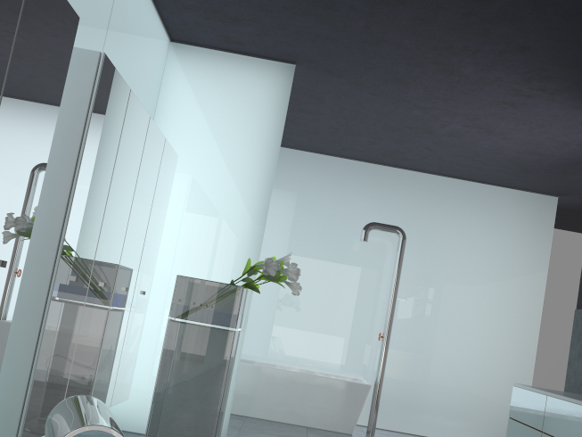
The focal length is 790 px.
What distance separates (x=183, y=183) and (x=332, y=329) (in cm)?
440

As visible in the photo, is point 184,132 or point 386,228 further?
point 386,228

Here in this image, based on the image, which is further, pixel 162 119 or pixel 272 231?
pixel 272 231

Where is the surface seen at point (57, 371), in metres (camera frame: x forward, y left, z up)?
(4.74, 1.38, -0.90)

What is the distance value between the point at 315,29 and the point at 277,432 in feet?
15.2

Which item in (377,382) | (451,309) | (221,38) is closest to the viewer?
(221,38)

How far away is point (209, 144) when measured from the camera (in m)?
7.79

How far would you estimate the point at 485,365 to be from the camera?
11236 mm

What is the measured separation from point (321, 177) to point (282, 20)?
4928mm

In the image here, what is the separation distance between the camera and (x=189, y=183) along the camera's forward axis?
7.74 m

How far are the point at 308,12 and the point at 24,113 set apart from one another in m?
3.50

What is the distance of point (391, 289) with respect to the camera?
35.0 feet

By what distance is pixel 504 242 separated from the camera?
11.5 meters

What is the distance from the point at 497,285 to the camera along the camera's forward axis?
1138 centimetres

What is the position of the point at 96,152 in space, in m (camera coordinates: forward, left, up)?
(4.75, 1.14, 0.39)

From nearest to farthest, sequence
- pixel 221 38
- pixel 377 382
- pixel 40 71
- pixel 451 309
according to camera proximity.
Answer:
1. pixel 40 71
2. pixel 221 38
3. pixel 377 382
4. pixel 451 309

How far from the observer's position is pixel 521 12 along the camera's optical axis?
576cm

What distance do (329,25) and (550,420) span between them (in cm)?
365

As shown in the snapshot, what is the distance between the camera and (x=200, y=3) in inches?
269

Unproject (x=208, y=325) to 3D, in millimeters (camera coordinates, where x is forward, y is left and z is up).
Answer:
(6769, 703, -916)

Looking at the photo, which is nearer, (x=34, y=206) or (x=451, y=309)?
(x=34, y=206)

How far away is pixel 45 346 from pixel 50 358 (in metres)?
0.15

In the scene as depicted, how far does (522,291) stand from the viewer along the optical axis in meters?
11.4
